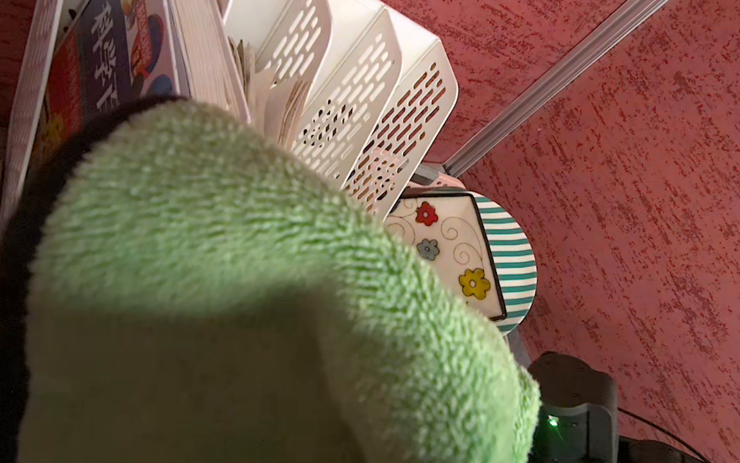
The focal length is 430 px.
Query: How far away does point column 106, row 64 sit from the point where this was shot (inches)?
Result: ~14 inches
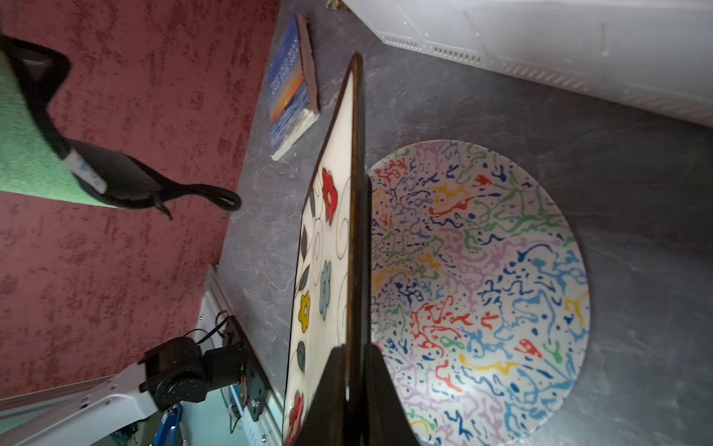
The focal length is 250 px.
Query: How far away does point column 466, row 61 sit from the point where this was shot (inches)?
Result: ~9 inches
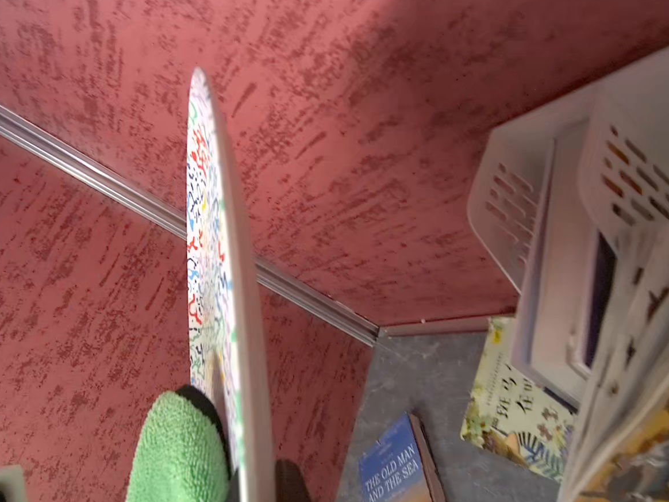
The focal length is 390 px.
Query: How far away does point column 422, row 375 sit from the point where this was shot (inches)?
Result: ~27 inches
